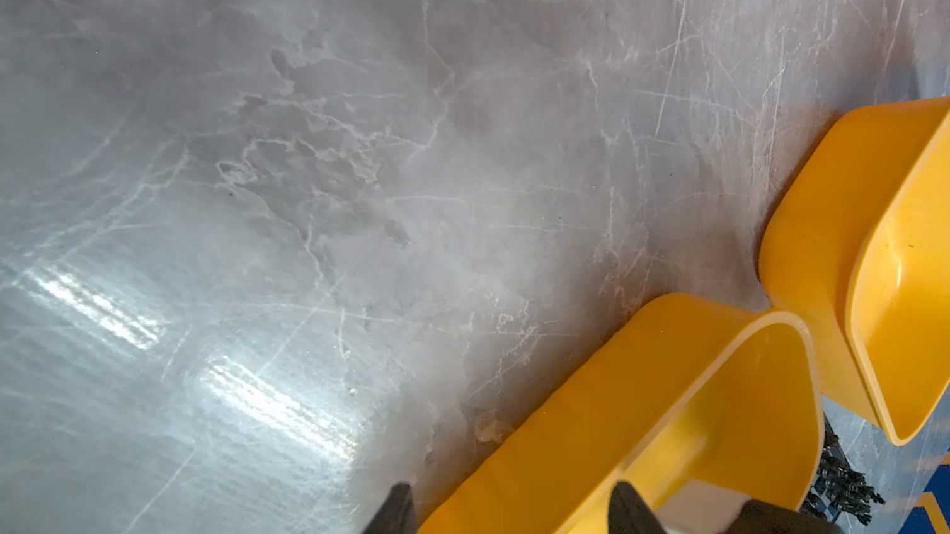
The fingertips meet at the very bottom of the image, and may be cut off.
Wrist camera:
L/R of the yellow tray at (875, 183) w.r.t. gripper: right
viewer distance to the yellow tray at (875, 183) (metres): 0.23
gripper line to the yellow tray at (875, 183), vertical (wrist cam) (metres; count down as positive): -0.02
